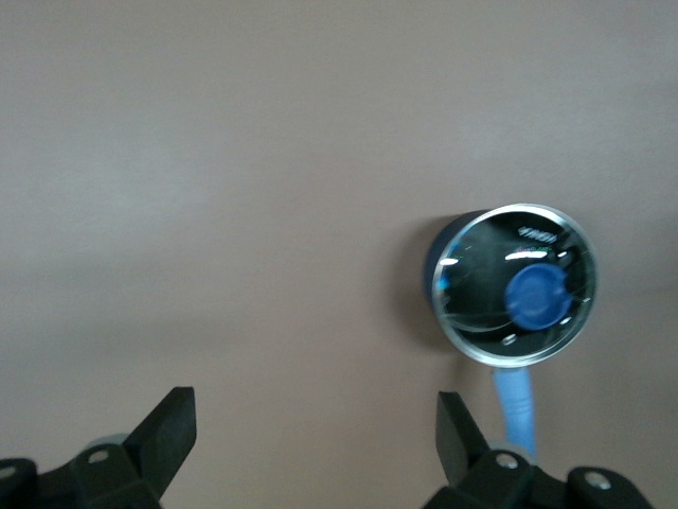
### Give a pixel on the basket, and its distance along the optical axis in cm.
not in this picture

### Is the lidded pot less than 80 cm out from the lens? (yes/no)
yes

### i need the depth for the point at (x=122, y=276)
(in cm)
about 50.4 cm

### In this picture, how far from the camera is the point at (x=578, y=30) (cm)?
about 47.6 cm

